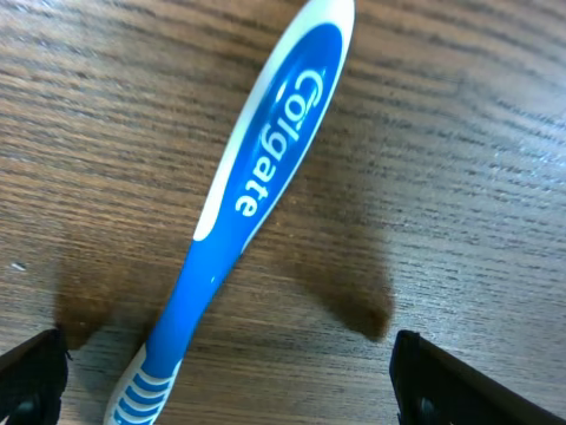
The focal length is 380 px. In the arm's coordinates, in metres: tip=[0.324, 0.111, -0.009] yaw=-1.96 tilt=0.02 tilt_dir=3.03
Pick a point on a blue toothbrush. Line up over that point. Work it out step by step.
Blue toothbrush: pixel (284, 108)
Going straight down, the gripper lands at: (228, 337)
Error right in the picture ≈ 0.009 m
Error up in the picture ≈ 0.060 m
Picture right, in the arm's axes = (cos(yaw), sin(yaw)) = (cos(-1.96), sin(-1.96)) = (-0.379, -0.925)
Picture up, in the arm's axes = (-sin(yaw), cos(yaw)) = (0.925, -0.379)
Move = error right * picture right + error up * picture up = 0.009 * (-0.379, -0.925) + 0.060 * (0.925, -0.379) = (0.052, -0.031) m
New position = tip + move = (0.324, 0.111) + (0.052, -0.031) = (0.376, 0.080) m
Length of the move = sqrt(0.052^2 + (-0.031)^2) = 0.061 m
Lined up before the move (within 0.02 m)? 0.061 >= 0.02, so no
